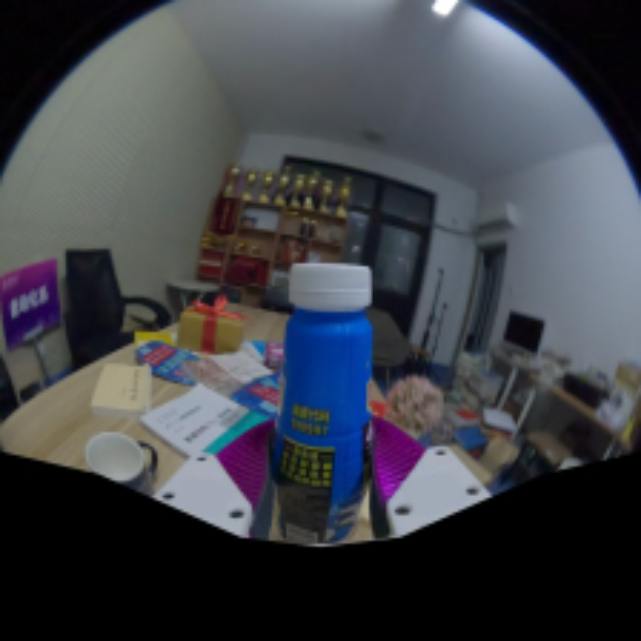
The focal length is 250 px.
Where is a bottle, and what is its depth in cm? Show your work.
Position in the image: (324, 402)
Opposite edges: (285, 400), (365, 406)
Size in the image = √((365 − 285)² + (406 − 400)²) = 80 px
Real size ≈ 3.0 cm
Distance from the camera = focal length × real size / size in the image = 250 × 3.0 / 80 = 9.4 cm
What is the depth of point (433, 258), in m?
3.386
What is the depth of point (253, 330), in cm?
113.6
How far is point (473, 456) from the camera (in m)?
1.357
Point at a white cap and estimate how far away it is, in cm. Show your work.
Position in the image: (330, 287)
Opposite edges: (290, 287), (370, 287)
Size in the image = 370 − 290 = 80 px
Real size ≈ 2.9 cm
Distance from the camera = focal length × real size / size in the image = 250 × 2.9 / 80 = 9.1 cm
